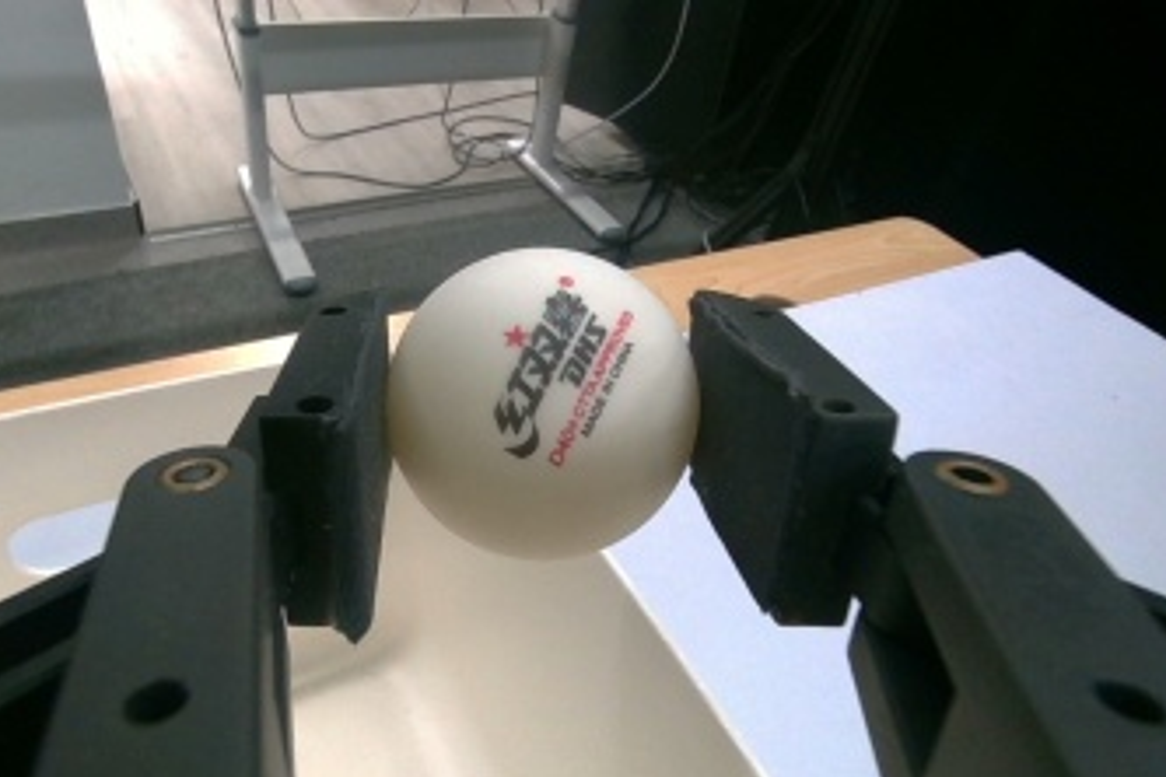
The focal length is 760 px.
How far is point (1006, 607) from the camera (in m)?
0.061
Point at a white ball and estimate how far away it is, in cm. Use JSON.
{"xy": [544, 404], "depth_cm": 10.1}
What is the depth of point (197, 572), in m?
0.064
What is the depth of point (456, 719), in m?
0.281
